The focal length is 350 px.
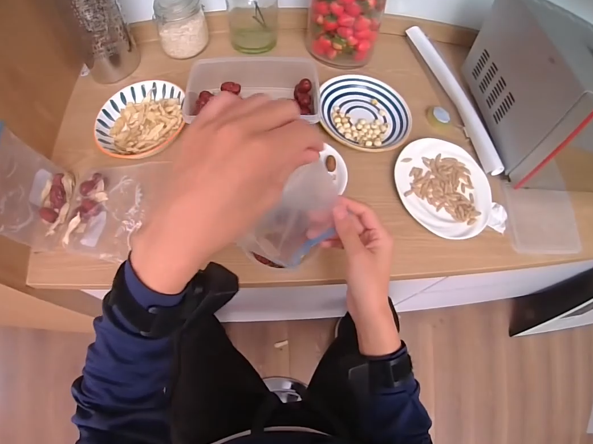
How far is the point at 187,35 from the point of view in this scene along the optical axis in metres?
0.595

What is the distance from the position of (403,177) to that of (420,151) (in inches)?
2.83

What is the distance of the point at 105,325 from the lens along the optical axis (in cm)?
24.4

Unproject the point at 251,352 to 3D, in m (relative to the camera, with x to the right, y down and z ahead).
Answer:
(-0.155, 0.477, 1.210)

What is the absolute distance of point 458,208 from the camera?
54.7cm

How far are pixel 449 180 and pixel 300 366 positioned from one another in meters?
0.892

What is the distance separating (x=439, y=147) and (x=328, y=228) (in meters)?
0.328

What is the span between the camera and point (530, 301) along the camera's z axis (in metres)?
1.270

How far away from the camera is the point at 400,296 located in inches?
34.86

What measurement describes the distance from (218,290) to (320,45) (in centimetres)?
57.0

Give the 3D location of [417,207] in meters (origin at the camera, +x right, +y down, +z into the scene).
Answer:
(0.198, -0.025, 0.547)

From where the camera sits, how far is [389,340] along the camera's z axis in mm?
380

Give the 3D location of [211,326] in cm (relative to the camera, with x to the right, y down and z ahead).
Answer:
(-19.9, 25.0, 79.4)

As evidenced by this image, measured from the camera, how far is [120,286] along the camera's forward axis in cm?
23.9

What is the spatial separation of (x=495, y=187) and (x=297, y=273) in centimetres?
41.7

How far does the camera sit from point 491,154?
582 millimetres

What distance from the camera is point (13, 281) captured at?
0.428 meters
